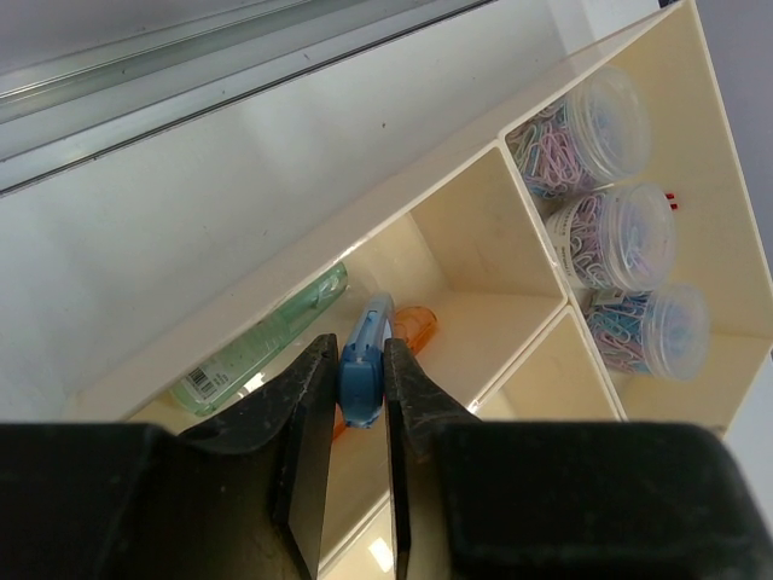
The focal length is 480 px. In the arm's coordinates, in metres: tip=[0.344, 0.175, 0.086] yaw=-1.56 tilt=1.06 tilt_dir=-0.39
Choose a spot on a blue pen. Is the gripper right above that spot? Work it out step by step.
Blue pen: pixel (360, 375)
Where the gripper would land: (360, 347)
Gap right in the picture ~ -0.009 m
Gap up in the picture ~ -0.007 m
Picture right, in the arm's axes = (cos(yaw), sin(yaw)) = (cos(-1.56), sin(-1.56)) = (0.011, -1.000)
Picture up, in the arm's axes = (-sin(yaw), cos(yaw)) = (1.000, 0.011)
Move = gap right * picture right + gap up * picture up = -0.009 * (0.011, -1.000) + (-0.007) * (1.000, 0.011) = (-0.007, 0.009) m
New position = tip + move = (0.344, 0.175) + (-0.007, 0.009) = (0.337, 0.184) m
Length of the move = sqrt((-0.007)**2 + 0.009**2) = 0.011 m
Lined up (within 0.02 m)? 0.011 < 0.02, so yes
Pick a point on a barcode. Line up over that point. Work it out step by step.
Barcode: pixel (199, 381)
Where the gripper would land: (360, 347)
Gap right in the picture ~ -0.036 m
Gap up in the picture ~ -0.014 m
Picture right, in the arm's axes = (cos(yaw), sin(yaw)) = (cos(-1.56), sin(-1.56)) = (0.011, -1.000)
Picture up, in the arm's axes = (-sin(yaw), cos(yaw)) = (1.000, 0.011)
Move = gap right * picture right + gap up * picture up = -0.036 * (0.011, -1.000) + (-0.014) * (1.000, 0.011) = (-0.014, 0.036) m
New position = tip + move = (0.344, 0.175) + (-0.014, 0.036) = (0.330, 0.211) m
Length of the move = sqrt((-0.014)**2 + 0.036**2) = 0.039 m
Lined up to begin with (within 0.02 m)? 0.039 >= 0.02, so no
